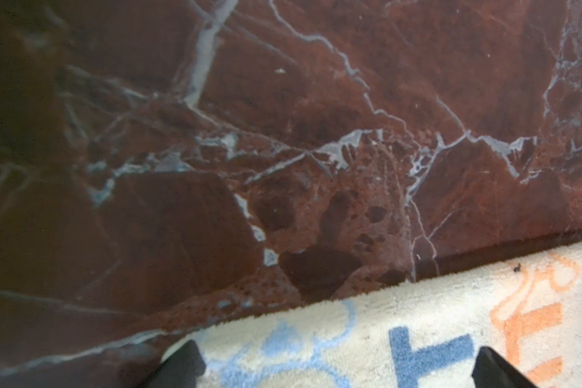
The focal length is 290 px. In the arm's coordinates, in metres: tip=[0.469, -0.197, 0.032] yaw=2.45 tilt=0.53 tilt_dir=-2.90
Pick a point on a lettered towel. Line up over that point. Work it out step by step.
Lettered towel: pixel (347, 376)
Where the gripper would land: (317, 342)
Offset right in the picture ≈ 0.012 m
Offset up in the picture ≈ -0.015 m
Picture right, in the arm's axes = (cos(yaw), sin(yaw)) = (cos(2.45), sin(2.45)) = (-0.770, 0.638)
Picture up, in the arm's axes = (-sin(yaw), cos(yaw)) = (-0.638, -0.770)
Move = offset right · picture right + offset up · picture up = 0.012 · (-0.770, 0.638) + (-0.015) · (-0.638, -0.770) = (0.000, 0.019) m
Goal = tip + move = (0.469, -0.197) + (0.000, 0.019) = (0.469, -0.178) m
Distance to move = √(0.000² + 0.019²) = 0.019 m
Lined up before the move (within 0.02 m)? 0.019 < 0.02, so yes
